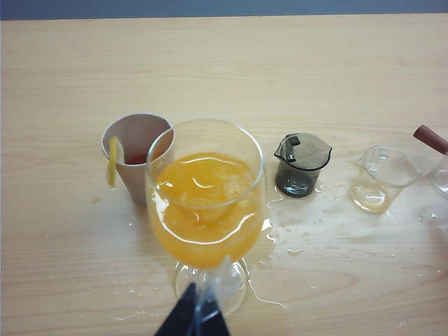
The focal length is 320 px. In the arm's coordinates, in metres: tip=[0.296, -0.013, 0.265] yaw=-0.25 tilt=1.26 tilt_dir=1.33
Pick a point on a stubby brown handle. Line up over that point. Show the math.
Stubby brown handle: at (423, 133)
Going straight down, the gripper lands: below the picture
Offset right in the picture ≈ 0.255 m
Offset up in the picture ≈ 0.286 m
Picture right, in the arm's axes = (cos(yaw), sin(yaw)) = (cos(-0.25), sin(-0.25)) = (0.969, -0.247)
Picture up, in the arm's axes = (-sin(yaw), cos(yaw)) = (0.247, 0.969)
Move = offset right * picture right + offset up * picture up = 0.255 * (0.969, -0.247) + 0.286 * (0.247, 0.969) = (0.318, 0.214) m
New position = tip + move = (0.296, -0.013) + (0.318, 0.214) = (0.614, 0.201) m
Length of the move = sqrt(0.318^2 + 0.214^2) = 0.383 m
Lined up before moving (within 0.02 m)? 0.383 >= 0.02, so no
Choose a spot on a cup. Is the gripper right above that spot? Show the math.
Cup: at (388, 171)
Going straight down, the gripper lands: below the picture
Offset right in the picture ≈ 0.215 m
Offset up in the picture ≈ 0.258 m
Picture right, in the arm's axes = (cos(yaw), sin(yaw)) = (cos(-0.25), sin(-0.25)) = (0.969, -0.247)
Picture up, in the arm's axes = (-sin(yaw), cos(yaw)) = (0.247, 0.969)
Move = offset right * picture right + offset up * picture up = 0.215 * (0.969, -0.247) + 0.258 * (0.247, 0.969) = (0.272, 0.197) m
New position = tip + move = (0.296, -0.013) + (0.272, 0.197) = (0.568, 0.184) m
Length of the move = sqrt(0.272^2 + 0.197^2) = 0.336 m
Lined up (within 0.02 m)? 0.336 >= 0.02, so no
